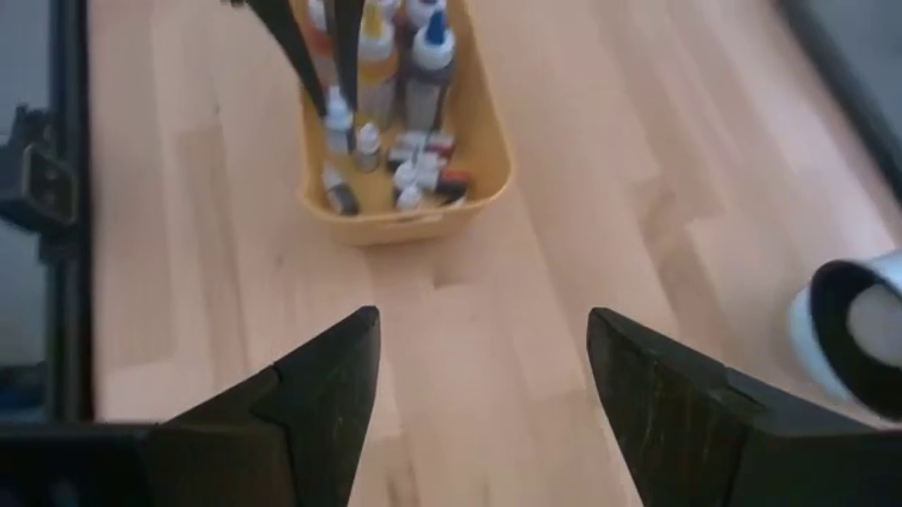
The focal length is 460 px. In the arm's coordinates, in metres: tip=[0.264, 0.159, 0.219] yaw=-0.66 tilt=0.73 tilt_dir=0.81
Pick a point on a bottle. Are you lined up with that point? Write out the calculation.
Bottle: at (430, 71)
Spot straight below the gripper: (436, 395)
Error right in the picture ≈ -0.011 m
Error up in the picture ≈ 0.213 m
Picture right, in the arm's axes = (cos(yaw), sin(yaw)) = (cos(-0.66), sin(-0.66)) = (0.790, -0.613)
Picture up, in the arm's axes = (-sin(yaw), cos(yaw)) = (0.613, 0.790)
Move = error right * picture right + error up * picture up = -0.011 * (0.790, -0.613) + 0.213 * (0.613, 0.790) = (0.122, 0.175) m
Goal = tip + move = (0.264, 0.159) + (0.122, 0.175) = (0.386, 0.334) m
Length of the move = sqrt(0.122^2 + 0.175^2) = 0.213 m
Lined up (within 0.02 m)? 0.213 >= 0.02, so no
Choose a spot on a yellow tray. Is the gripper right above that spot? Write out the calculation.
Yellow tray: at (381, 226)
Spot straight below the gripper: (436, 395)
Error right in the picture ≈ -0.041 m
Error up in the picture ≈ 0.103 m
Picture right, in the arm's axes = (cos(yaw), sin(yaw)) = (cos(-0.66), sin(-0.66)) = (0.790, -0.613)
Picture up, in the arm's axes = (-sin(yaw), cos(yaw)) = (0.613, 0.790)
Move = error right * picture right + error up * picture up = -0.041 * (0.790, -0.613) + 0.103 * (0.613, 0.790) = (0.031, 0.107) m
Goal = tip + move = (0.264, 0.159) + (0.031, 0.107) = (0.295, 0.266) m
Length of the move = sqrt(0.031^2 + 0.107^2) = 0.111 m
Lined up (within 0.02 m)? 0.111 >= 0.02, so no
